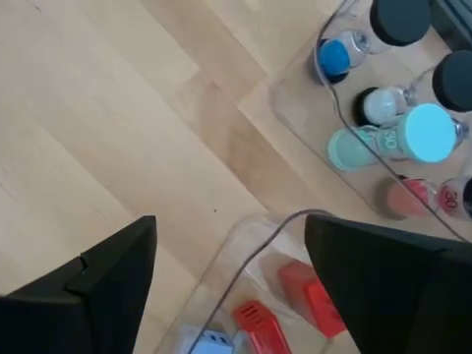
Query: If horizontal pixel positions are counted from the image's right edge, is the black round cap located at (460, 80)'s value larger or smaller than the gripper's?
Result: smaller
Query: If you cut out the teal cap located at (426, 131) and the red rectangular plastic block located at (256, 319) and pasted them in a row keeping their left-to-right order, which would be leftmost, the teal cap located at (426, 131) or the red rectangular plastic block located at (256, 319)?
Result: the red rectangular plastic block
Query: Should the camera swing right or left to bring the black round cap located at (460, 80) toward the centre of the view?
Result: right
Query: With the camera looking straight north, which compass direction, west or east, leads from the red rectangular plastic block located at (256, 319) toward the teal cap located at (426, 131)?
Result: east
